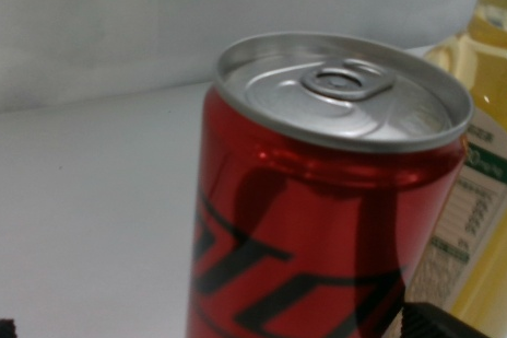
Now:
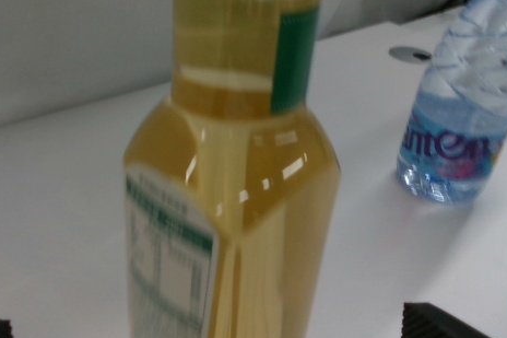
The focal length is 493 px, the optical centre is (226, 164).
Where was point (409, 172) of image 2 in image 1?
out of view
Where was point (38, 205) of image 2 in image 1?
hidden
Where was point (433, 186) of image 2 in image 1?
out of view
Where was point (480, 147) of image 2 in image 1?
out of view
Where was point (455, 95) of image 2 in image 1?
out of view
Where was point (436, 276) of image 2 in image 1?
out of view
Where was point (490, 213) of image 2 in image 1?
out of view
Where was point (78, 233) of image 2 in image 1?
hidden
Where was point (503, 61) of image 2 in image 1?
out of view
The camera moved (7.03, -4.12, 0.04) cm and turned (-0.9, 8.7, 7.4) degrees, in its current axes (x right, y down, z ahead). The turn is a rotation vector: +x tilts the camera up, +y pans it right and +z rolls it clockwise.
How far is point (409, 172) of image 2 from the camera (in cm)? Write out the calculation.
In image 1: out of view, so can't triangulate
Depth by eye ≈ 33.8 cm
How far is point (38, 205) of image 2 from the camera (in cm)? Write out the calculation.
In image 1: hidden, so can't triangulate
Depth by eye ≈ 29.9 cm
